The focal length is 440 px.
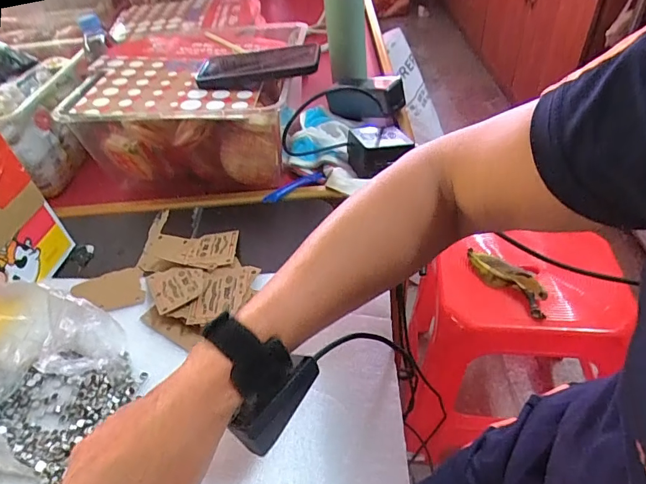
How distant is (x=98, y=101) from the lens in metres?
0.588

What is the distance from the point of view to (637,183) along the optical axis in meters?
0.218

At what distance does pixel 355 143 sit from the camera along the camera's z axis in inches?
25.58

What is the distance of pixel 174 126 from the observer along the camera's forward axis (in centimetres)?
61.4

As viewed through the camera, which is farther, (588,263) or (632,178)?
(588,263)

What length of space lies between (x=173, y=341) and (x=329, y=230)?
0.209m

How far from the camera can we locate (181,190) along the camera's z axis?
0.675m

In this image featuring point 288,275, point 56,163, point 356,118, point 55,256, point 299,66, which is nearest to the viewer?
point 288,275

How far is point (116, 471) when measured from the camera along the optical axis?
24.0cm

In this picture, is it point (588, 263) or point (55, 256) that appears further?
point (55, 256)

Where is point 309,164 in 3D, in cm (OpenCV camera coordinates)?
(-2.1, -11.9, 68.0)

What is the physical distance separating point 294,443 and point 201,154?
0.441 m

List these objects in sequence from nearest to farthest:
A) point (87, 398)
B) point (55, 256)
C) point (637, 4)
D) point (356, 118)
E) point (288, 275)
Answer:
point (288, 275)
point (87, 398)
point (55, 256)
point (356, 118)
point (637, 4)

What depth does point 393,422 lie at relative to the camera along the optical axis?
34.7cm

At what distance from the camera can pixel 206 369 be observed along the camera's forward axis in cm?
25.8

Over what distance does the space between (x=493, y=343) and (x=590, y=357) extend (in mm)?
152

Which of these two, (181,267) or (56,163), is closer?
(181,267)

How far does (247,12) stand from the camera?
1102 millimetres

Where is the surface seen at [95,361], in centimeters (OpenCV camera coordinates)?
(-18.5, 9.8, 36.0)

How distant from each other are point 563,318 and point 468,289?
0.152 m

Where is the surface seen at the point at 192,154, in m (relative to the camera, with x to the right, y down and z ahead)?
(-0.188, -0.126, 0.639)

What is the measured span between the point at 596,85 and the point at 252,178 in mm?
476

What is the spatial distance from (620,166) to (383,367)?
238mm
